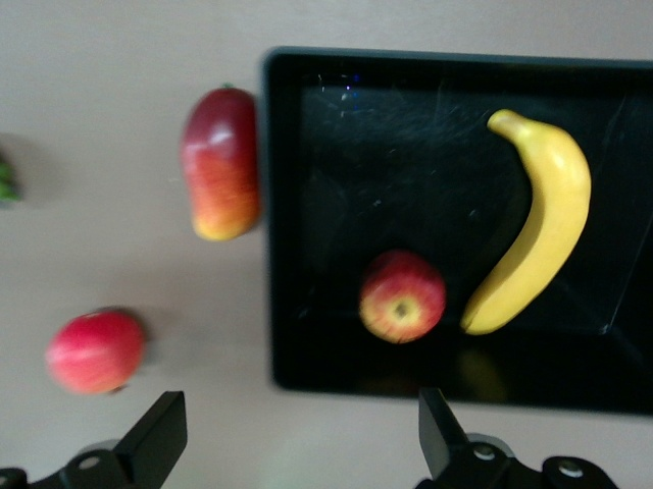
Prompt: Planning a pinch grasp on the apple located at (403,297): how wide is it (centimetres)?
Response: 7 cm

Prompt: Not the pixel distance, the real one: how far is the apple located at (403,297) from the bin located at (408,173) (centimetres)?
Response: 10 cm

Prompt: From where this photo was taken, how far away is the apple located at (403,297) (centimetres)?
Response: 31 cm

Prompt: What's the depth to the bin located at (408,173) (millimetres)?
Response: 330 mm

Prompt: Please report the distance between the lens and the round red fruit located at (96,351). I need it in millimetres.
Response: 359 mm

